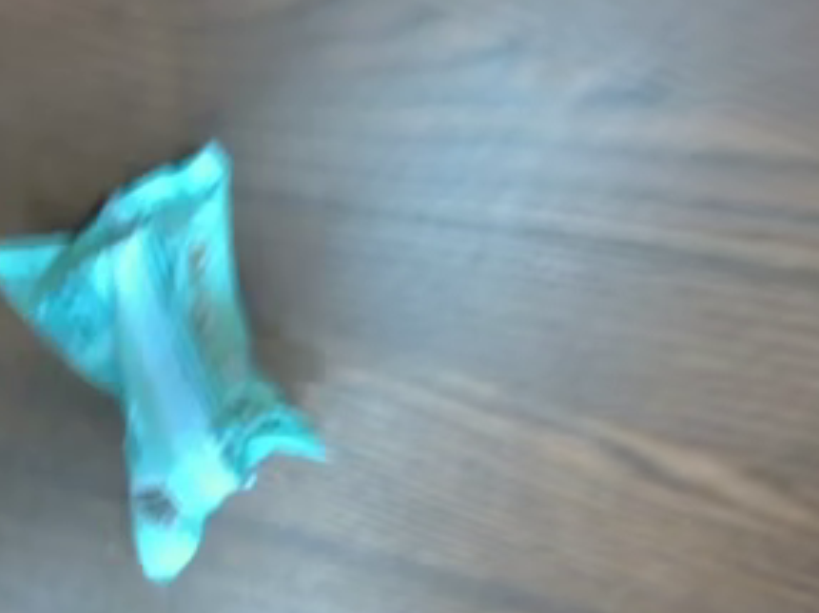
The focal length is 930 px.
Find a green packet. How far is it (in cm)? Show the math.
Position in the image: (118, 289)
Edge pixels: (105, 206), (237, 491)
Size in the image = √((237 - 105)² + (491 - 206)²) = 314 px
Real size ≈ 10.1 cm
Distance = focal length × real size / size in the image = 930 × 10.1 / 314 = 29.9 cm
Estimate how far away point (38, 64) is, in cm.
31.0
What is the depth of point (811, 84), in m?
0.332
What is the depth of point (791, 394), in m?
0.355
